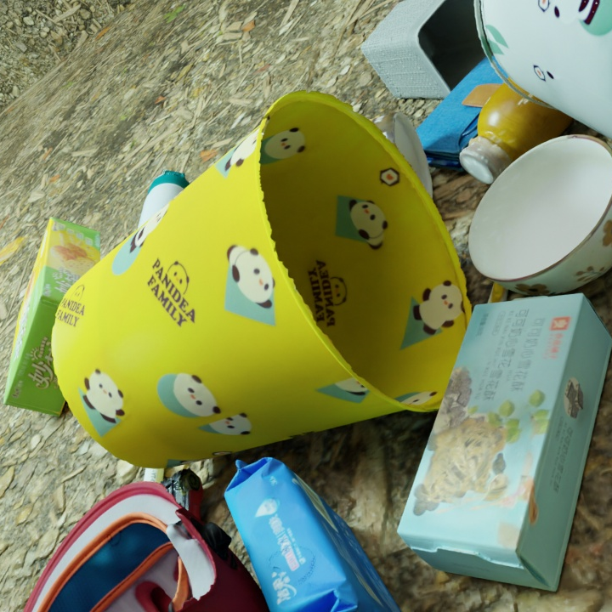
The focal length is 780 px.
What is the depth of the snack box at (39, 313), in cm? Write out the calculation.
Opposite edges: (74, 223), (30, 409)
Actual span ~ 23.4 cm
Apparent span = sqrt((74 - 30)**2 + (409 - 223)**2) = 191 px
Distance = focal length * actual span / apparent span = 780 * 23.4 / 191 = 95.6 cm
